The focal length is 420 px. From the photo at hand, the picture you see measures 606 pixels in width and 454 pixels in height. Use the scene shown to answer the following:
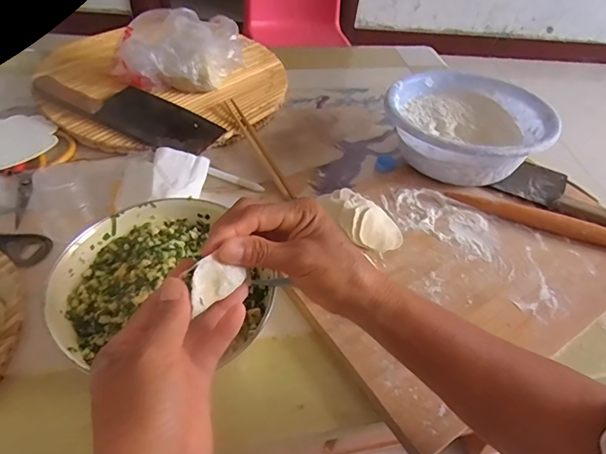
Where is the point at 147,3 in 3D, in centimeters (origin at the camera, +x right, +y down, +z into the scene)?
(-75.3, -108.2, 203.3)

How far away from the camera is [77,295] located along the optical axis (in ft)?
1.28

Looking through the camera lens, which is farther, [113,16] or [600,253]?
[113,16]

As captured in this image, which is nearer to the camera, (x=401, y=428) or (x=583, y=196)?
(x=401, y=428)

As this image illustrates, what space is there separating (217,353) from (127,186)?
1.190 ft

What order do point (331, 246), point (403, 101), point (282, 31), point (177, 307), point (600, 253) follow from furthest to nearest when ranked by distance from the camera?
1. point (282, 31)
2. point (403, 101)
3. point (600, 253)
4. point (331, 246)
5. point (177, 307)

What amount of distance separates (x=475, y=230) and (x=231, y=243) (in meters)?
0.39

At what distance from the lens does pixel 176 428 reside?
206 millimetres

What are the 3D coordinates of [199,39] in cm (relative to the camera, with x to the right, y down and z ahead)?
(-17.2, -31.3, 70.1)

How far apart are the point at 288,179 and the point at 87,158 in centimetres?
29.8

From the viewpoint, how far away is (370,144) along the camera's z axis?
2.336 ft

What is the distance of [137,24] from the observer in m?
0.71

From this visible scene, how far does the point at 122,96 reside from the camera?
66.8 cm

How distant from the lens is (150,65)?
684 millimetres

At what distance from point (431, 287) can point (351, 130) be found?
0.35 meters

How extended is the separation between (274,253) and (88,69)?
0.67 meters

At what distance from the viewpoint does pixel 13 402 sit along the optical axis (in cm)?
38.9

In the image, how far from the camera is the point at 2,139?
60.6 centimetres

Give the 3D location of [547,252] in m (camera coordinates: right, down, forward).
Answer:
(0.310, 0.032, 0.533)

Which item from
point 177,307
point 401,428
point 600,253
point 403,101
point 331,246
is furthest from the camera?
point 403,101

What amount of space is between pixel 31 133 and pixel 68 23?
5.041 ft

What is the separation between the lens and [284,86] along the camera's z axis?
77.9 cm

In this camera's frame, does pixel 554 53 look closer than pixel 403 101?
No
